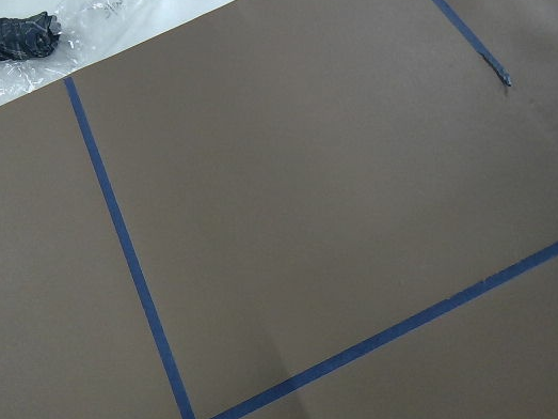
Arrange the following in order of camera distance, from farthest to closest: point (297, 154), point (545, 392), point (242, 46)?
point (242, 46)
point (297, 154)
point (545, 392)

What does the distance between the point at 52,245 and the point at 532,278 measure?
1.429 ft

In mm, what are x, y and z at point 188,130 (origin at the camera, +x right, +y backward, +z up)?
(-93, -509, 81)

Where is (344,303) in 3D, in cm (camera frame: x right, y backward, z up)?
(5.6, -42.7, -8.0)

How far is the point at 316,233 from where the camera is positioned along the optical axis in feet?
1.487

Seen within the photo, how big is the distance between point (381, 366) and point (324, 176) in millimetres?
177

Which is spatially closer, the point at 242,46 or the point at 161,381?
the point at 161,381

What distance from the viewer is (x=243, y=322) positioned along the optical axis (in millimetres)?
429

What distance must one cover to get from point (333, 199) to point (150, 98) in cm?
22.7

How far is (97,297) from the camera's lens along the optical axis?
451 mm

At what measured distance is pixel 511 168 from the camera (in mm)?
458

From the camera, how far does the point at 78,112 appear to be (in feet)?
1.744

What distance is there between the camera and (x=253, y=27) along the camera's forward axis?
1.810 feet

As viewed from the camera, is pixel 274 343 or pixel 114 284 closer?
pixel 274 343

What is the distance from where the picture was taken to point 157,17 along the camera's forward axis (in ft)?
2.232

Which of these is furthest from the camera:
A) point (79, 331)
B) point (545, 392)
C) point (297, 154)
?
point (297, 154)

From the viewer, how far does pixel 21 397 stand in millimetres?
423

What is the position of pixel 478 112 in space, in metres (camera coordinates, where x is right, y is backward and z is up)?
(0.193, -0.483, 0.094)

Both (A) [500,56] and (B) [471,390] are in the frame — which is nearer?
(B) [471,390]

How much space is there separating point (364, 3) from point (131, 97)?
0.902 feet

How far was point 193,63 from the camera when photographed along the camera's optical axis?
21.29 inches

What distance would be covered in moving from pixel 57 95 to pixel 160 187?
0.572 ft

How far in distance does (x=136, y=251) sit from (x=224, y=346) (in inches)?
4.90
